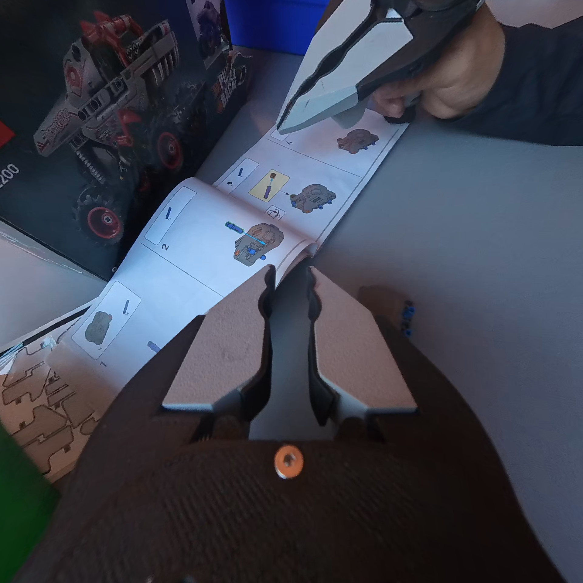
The depth at the spot at pixel x=400, y=303 is 165 millimeters.
Measured in 3D, the distance from the small brown brick assembly at pixel x=383, y=302 to the dark set box at pixel x=94, y=94 is 222 millimeters.
The camera is separated from the dark set box at pixel x=94, y=94 by 148 millimeters.
In the depth comparison of the small brown brick assembly at pixel x=383, y=302 and the spot at pixel x=251, y=124, the closer one is the small brown brick assembly at pixel x=383, y=302.
The straight-line distance between the grey table at pixel x=473, y=252 and the open instruction booklet at pixel x=195, y=252 is 221 millimeters.
The open instruction booklet at pixel x=195, y=252 lies at roughly 176 millimeters from the camera.
As far as I can tell, the grey table at pixel x=473, y=252 is 202 millimeters from the camera.
